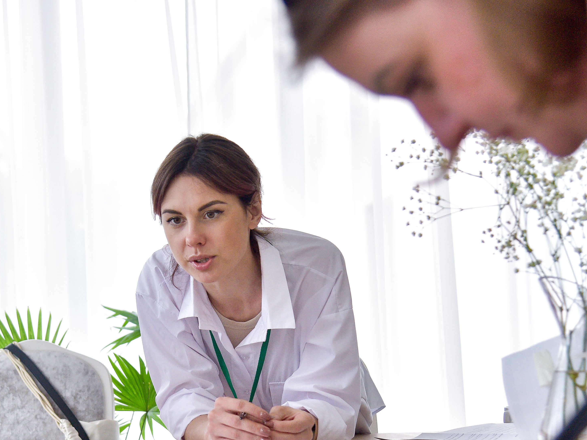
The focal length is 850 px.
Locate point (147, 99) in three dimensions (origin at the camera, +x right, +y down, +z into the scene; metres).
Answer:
(-0.75, -0.63, 4.38)

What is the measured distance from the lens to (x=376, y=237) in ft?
14.9

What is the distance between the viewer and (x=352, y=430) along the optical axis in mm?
2208

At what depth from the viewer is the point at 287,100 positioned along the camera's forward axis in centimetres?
456

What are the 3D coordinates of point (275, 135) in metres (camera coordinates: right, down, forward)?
(-0.10, -0.44, 4.53)

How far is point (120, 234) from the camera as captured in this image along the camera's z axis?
4.30m

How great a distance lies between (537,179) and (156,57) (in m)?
3.18

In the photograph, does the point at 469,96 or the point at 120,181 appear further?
the point at 120,181

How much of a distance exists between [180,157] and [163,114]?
1.96 metres

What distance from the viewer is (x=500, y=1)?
24.2 inches

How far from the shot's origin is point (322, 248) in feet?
8.31

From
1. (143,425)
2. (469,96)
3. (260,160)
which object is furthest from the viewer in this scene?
(260,160)

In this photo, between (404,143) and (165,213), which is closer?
(165,213)

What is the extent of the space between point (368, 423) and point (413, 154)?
7.58 feet

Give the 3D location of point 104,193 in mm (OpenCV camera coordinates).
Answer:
(-961, -137, 4287)

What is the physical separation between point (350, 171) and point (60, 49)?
1.64 metres

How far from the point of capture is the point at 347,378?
2.22m

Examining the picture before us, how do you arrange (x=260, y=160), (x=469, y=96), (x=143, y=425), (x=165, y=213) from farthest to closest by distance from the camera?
1. (x=260, y=160)
2. (x=143, y=425)
3. (x=165, y=213)
4. (x=469, y=96)

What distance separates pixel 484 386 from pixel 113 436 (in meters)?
2.51

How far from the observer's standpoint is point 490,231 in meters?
1.66

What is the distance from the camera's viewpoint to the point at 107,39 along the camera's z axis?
172 inches

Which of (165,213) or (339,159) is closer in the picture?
(165,213)

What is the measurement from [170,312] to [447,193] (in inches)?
102
